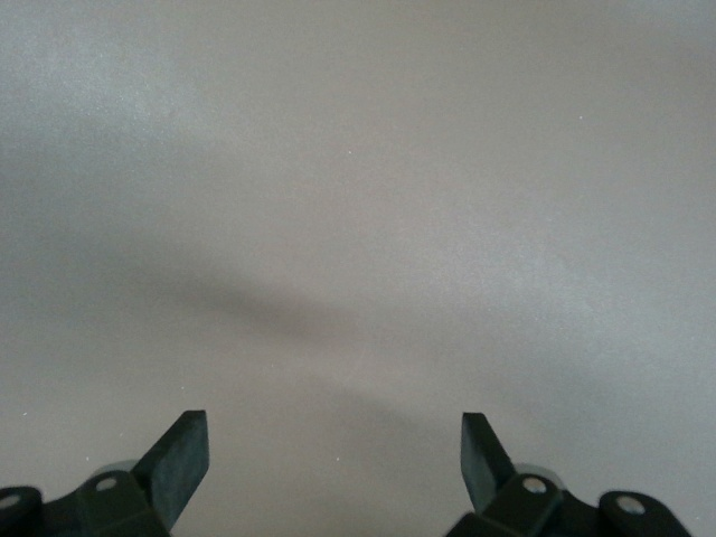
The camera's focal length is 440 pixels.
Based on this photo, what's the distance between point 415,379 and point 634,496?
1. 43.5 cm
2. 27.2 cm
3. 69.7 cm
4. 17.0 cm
4. 17.0 cm
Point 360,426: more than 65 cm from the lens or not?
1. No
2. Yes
1. No
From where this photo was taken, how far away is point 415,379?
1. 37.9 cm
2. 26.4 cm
2. 26.4 cm
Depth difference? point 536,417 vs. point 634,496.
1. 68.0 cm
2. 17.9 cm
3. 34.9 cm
2. 17.9 cm
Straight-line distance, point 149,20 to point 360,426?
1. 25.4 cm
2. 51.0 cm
1. 25.4 cm
